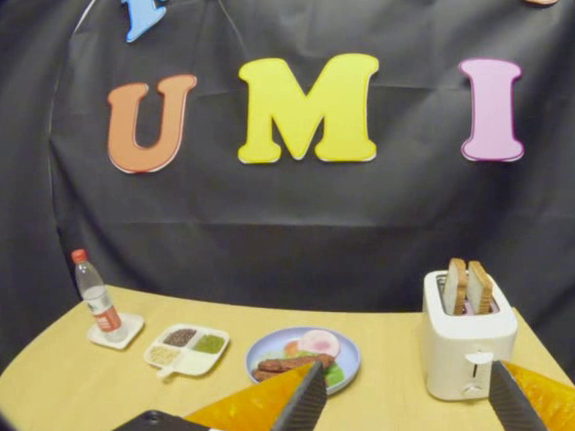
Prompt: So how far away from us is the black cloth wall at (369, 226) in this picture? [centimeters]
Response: I'd estimate 79.5 cm.

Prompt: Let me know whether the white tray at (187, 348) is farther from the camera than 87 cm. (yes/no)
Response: no

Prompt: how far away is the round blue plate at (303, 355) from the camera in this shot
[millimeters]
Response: Its depth is about 545 mm.

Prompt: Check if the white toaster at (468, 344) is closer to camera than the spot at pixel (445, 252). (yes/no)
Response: yes

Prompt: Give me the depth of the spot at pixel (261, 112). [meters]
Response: Depth: 0.823 m.

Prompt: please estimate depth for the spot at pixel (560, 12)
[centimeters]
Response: 52.9 cm or so.

